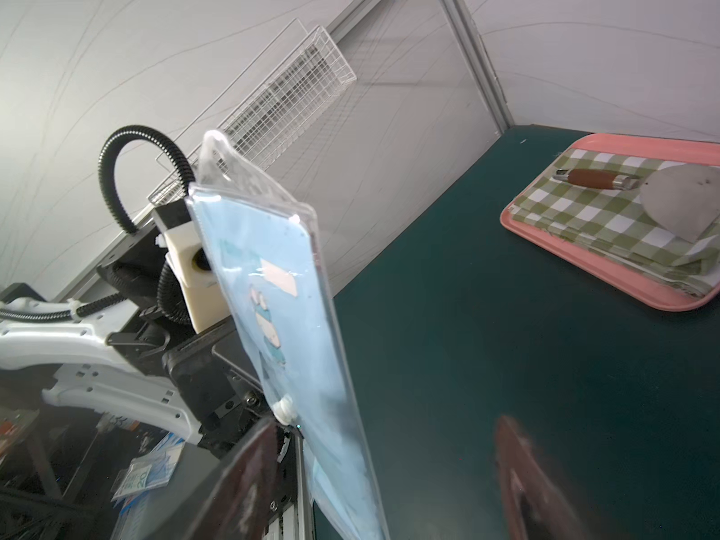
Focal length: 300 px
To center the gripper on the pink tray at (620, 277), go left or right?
right
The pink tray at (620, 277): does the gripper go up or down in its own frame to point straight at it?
down
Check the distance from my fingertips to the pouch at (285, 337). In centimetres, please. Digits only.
4.6
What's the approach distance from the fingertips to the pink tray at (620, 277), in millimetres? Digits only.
266
